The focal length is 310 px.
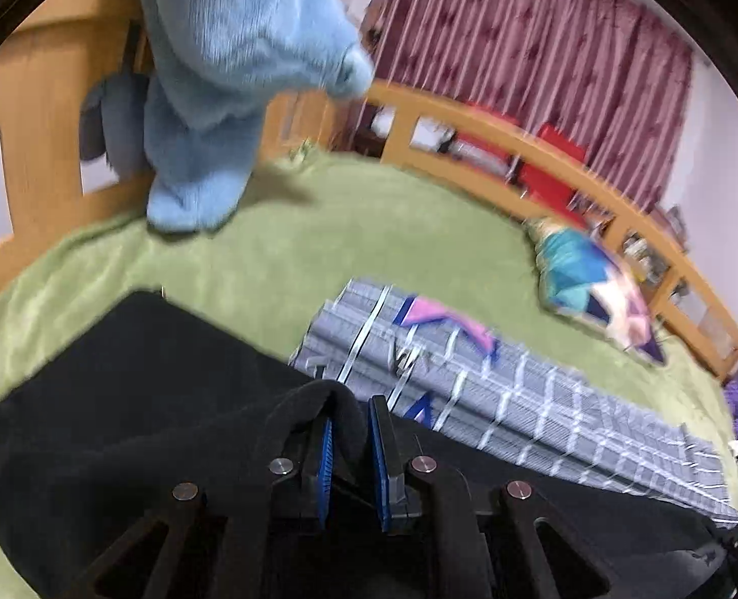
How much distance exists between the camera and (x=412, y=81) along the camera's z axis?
1698mm

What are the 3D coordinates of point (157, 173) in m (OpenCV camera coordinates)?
(-0.280, -0.179, 0.327)

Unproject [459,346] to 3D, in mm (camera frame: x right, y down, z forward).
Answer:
(89, 45, 293)

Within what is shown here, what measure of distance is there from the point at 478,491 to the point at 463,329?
266 mm

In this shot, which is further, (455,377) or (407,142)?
(407,142)

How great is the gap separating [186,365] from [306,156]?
0.670m

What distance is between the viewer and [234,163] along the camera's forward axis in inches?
14.97

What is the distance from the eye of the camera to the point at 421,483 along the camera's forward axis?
2.62 inches

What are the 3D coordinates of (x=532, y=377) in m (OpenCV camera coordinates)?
(0.172, 0.078, 0.289)

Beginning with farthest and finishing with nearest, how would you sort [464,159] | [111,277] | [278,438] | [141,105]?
[464,159] > [141,105] > [111,277] > [278,438]

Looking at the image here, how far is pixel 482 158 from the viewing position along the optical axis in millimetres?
1456

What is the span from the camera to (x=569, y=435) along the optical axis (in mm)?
222

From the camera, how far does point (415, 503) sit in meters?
0.063

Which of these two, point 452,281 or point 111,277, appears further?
point 452,281

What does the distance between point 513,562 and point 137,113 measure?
0.544 m

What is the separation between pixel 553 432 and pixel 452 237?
412 mm

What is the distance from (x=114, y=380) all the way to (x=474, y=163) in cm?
168.7

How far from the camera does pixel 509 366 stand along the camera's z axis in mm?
289

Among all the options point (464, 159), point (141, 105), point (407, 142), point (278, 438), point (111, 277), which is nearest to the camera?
point (278, 438)

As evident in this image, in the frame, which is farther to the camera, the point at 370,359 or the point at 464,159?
the point at 464,159

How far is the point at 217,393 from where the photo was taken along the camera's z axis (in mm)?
187

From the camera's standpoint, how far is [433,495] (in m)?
0.061

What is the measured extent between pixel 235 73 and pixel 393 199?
43.1 centimetres
